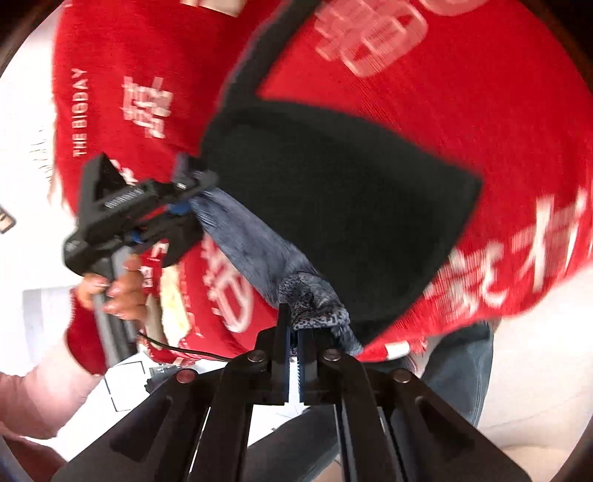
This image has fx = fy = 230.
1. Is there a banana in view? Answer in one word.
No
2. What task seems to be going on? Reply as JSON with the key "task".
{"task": "handling cloth with grippers"}
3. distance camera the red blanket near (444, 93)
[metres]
0.090 meters
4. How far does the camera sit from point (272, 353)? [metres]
0.081 meters
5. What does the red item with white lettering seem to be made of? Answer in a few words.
Soft fabric
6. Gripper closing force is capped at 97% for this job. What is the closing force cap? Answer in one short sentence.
The closing force is capped at 97%.
